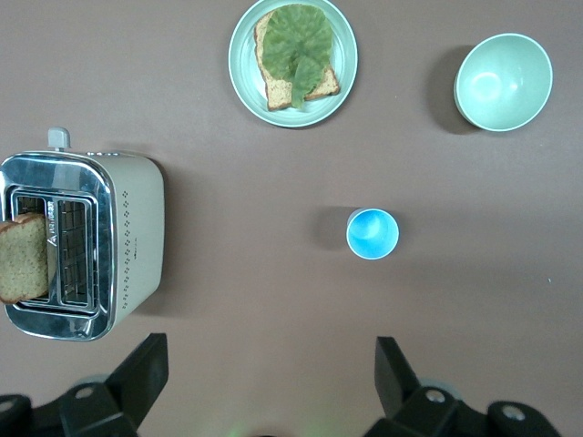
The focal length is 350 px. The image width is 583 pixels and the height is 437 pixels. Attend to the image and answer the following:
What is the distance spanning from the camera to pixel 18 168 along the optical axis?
0.44m

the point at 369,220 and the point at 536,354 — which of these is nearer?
the point at 369,220

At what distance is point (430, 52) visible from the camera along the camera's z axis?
0.55 metres

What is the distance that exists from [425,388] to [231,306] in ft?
1.85

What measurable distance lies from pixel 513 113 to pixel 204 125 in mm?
489

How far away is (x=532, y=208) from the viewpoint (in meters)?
0.59

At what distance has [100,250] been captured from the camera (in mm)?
448

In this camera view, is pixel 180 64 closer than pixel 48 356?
Yes

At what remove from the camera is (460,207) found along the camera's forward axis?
1.953 feet

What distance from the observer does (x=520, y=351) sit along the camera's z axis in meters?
0.64

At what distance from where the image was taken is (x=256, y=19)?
543 millimetres

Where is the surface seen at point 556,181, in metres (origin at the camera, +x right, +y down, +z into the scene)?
(0.435, -0.068, 0.581)

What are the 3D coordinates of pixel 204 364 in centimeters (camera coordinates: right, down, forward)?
(-17.1, 27.1, 66.9)

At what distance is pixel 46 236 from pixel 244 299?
1.057 feet

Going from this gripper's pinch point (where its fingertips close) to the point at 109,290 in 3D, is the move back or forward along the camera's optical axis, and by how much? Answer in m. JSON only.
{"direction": "forward", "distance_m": 0.296}

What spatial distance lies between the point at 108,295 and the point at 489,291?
0.61m

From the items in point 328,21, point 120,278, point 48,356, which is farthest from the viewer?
point 48,356

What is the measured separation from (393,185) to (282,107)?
22.2 centimetres

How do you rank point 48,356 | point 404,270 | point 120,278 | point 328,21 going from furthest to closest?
point 48,356 > point 404,270 > point 328,21 > point 120,278

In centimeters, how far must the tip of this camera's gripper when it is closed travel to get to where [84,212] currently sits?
43.0

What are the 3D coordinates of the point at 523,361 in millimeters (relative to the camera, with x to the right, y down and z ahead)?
(420, 256, 642)

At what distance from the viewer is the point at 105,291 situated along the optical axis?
461 mm

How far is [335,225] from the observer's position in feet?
2.00

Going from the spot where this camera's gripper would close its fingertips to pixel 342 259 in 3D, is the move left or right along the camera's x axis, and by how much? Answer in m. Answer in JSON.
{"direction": "right", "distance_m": 0.096}

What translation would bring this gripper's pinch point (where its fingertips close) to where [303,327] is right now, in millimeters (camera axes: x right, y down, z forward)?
(28, 130, 482)

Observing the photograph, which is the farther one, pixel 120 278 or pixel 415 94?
pixel 415 94

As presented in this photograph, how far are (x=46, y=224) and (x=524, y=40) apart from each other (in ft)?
2.29
